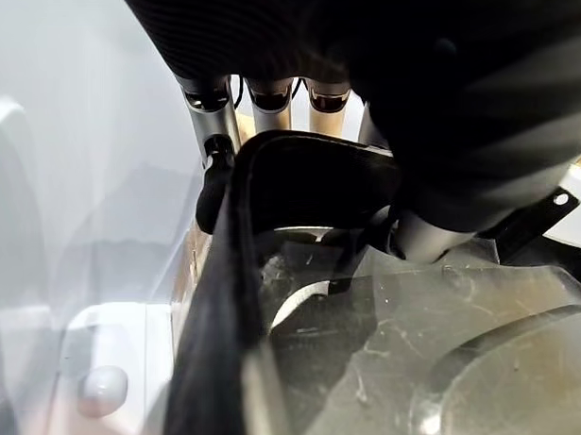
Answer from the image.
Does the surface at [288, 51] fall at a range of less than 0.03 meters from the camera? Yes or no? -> No
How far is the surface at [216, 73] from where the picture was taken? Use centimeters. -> 9.2 centimeters
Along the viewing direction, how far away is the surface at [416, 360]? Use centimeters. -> 10.8 centimeters
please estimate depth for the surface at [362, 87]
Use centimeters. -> 6.4 centimeters
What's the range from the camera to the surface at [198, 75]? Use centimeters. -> 9.5 centimeters
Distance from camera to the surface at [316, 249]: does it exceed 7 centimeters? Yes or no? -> Yes
